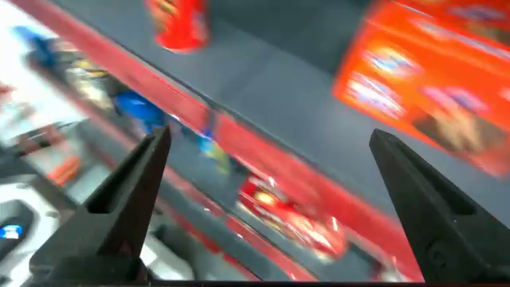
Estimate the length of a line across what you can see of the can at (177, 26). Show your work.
Real size ≈ 6.2 cm
Opposite edges: (154, 26), (206, 26)
Size in pixels = 206 - 154 = 52 px
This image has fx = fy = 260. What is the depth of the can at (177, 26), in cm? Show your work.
Distance from the camera = focal length · real size / size in pixels = 260 · 6.2 / 52 = 31.0 cm
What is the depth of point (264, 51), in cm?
34.7
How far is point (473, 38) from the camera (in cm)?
22.3
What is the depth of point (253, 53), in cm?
34.4
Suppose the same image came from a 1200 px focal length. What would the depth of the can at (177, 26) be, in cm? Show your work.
Distance from the camera = focal length · real size / size in pixels = 1200 · 6.2 / 52 = 143.1 cm
